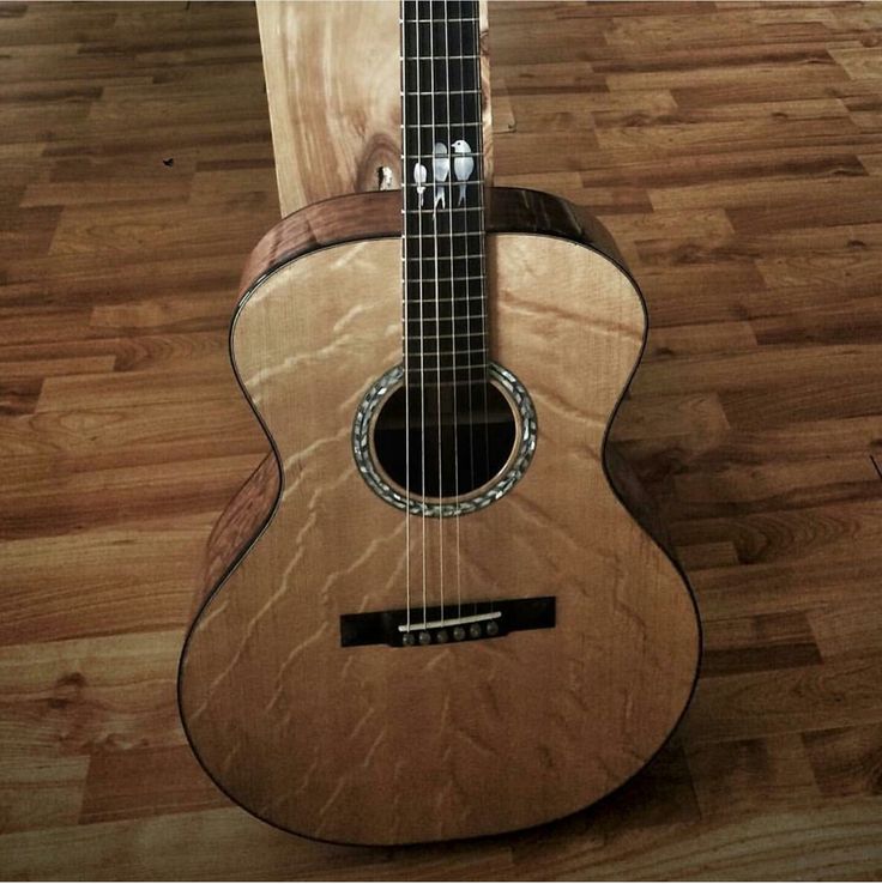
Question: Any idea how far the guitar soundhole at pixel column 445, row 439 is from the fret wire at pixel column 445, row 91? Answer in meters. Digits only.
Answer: 0.25

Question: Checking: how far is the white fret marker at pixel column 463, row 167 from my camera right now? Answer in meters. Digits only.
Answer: 1.18

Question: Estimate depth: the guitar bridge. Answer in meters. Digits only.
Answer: 1.31

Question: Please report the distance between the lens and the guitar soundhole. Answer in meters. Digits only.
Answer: 1.26

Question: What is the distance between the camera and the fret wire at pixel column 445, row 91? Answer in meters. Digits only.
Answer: 1.17

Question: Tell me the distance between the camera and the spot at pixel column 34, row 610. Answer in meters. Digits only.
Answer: 1.62

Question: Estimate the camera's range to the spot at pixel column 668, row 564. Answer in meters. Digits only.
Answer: 1.32

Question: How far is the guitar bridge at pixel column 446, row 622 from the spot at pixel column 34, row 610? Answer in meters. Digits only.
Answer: 0.49

